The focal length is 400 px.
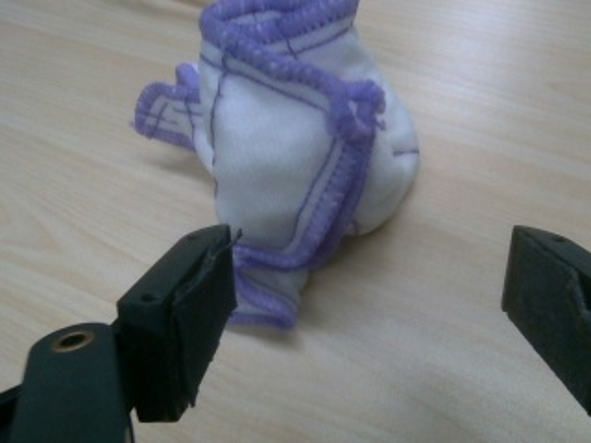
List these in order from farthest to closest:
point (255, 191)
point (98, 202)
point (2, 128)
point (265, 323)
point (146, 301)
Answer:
1. point (2, 128)
2. point (98, 202)
3. point (265, 323)
4. point (255, 191)
5. point (146, 301)

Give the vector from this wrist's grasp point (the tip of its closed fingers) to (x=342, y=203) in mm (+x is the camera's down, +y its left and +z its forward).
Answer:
(-12, 4, 12)

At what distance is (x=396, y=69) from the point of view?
22.6 centimetres

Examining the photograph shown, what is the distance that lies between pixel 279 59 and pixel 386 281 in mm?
89

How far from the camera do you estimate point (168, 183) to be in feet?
0.659

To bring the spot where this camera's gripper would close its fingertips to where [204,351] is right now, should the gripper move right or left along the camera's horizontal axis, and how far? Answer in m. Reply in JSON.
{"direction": "left", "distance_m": 0.037}

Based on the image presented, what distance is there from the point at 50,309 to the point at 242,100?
0.122 metres

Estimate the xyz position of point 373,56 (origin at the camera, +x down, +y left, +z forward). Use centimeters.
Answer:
(-9.9, -4.7, 23.5)

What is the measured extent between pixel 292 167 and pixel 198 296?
0.055 m

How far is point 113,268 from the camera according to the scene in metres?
0.178

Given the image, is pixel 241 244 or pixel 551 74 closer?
pixel 241 244

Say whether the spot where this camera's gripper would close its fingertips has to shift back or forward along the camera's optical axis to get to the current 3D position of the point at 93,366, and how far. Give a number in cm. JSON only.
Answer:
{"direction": "back", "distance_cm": 5.2}

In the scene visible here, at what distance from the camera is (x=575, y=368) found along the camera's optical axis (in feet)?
0.229

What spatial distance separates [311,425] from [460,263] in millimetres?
81

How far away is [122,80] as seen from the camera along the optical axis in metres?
0.257

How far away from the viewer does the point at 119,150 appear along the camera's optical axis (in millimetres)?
220

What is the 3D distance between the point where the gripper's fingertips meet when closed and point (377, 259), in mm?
52

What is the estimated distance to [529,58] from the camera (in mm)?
216

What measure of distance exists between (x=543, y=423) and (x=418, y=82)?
17.3 cm

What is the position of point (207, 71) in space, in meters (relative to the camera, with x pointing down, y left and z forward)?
(-0.044, 0.025, 0.121)

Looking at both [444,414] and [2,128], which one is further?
[2,128]

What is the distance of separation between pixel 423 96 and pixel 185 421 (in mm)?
185

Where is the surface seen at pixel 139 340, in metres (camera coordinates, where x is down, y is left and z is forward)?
(0.019, 0.025, 0.067)

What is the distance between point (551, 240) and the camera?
0.082 meters

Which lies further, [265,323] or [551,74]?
[551,74]

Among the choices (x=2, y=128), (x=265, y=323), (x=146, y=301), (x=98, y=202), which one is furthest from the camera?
(x=2, y=128)

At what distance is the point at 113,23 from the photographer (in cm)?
30.1
